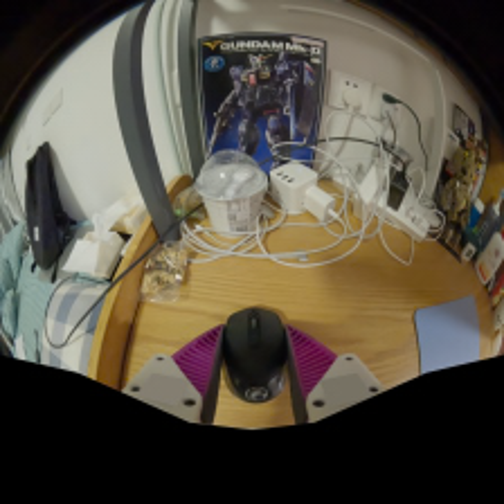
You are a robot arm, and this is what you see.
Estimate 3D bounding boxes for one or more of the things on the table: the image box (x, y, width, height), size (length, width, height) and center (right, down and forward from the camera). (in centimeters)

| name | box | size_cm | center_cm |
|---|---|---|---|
| clear plastic bag | [142, 241, 47, 63] | [8.0, 5.9, 2.4] | [-11.3, 2.7, 24.0] |

